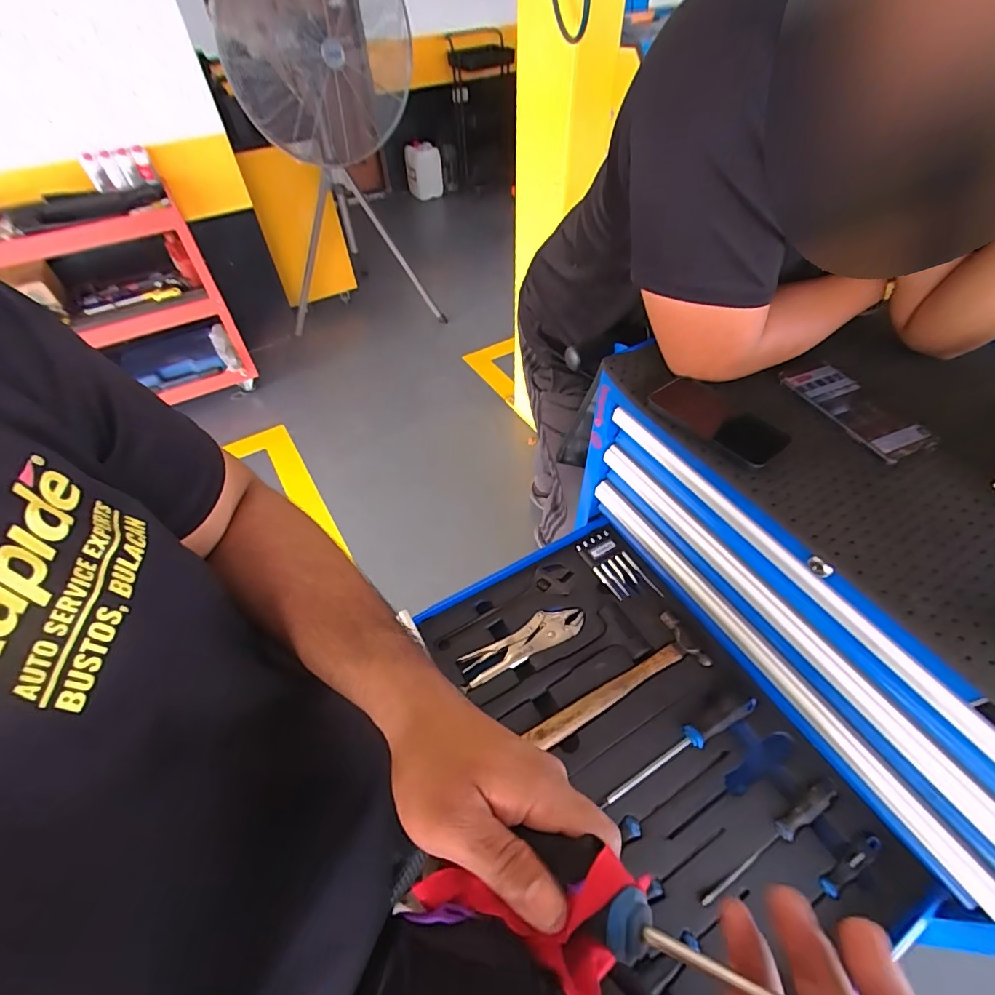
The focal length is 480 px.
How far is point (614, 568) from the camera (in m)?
0.784
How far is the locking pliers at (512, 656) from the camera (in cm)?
71.4
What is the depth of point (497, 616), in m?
0.754
